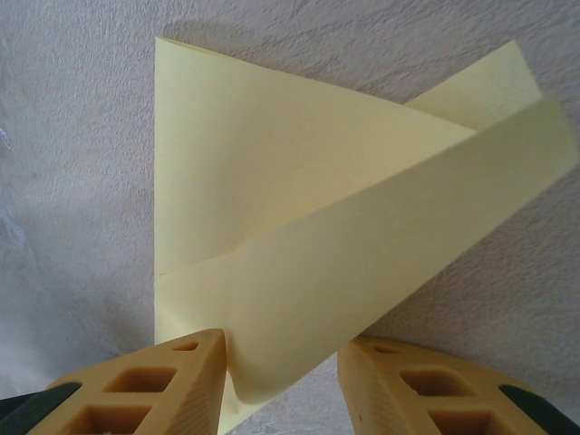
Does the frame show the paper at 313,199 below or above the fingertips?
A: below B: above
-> B: above
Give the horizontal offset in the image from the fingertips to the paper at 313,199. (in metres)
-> 0.004 m right.
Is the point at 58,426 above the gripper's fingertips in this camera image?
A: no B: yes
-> A: no
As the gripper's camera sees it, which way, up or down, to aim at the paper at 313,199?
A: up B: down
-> A: up
